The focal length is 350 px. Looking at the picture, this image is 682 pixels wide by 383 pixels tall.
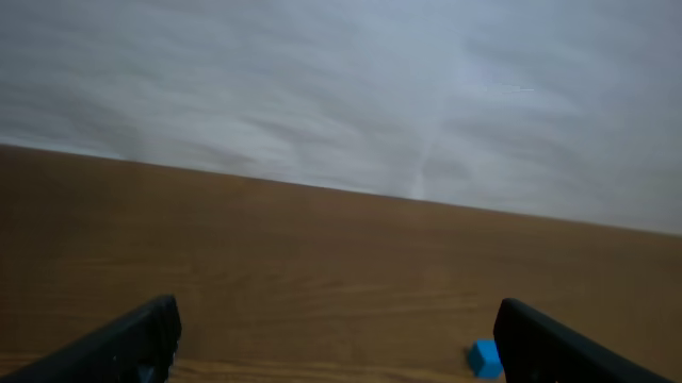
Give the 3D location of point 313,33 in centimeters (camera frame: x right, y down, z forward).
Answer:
(-3.1, -25.6, 55.5)

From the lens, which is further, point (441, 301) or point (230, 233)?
point (230, 233)

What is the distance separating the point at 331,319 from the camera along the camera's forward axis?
1.310 ft

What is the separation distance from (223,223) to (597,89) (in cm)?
70.1

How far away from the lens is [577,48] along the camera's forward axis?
1.934 ft

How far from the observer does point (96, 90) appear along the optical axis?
1.869ft

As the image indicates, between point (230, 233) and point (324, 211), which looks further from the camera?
point (324, 211)

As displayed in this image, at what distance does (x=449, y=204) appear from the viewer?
0.729 m

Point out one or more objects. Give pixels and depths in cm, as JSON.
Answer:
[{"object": "blue cube", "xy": [485, 360], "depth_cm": 35.8}]

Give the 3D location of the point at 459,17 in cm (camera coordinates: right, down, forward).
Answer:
(20.5, -28.4, 55.7)

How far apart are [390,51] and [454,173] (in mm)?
277

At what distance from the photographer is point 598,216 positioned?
2.558 feet

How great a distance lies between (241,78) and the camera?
58.1 centimetres

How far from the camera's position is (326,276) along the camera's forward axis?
46.5cm

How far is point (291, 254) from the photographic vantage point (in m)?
0.490

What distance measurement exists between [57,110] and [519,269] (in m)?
0.818

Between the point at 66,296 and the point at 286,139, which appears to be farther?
the point at 286,139

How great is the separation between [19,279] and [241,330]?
0.243 metres
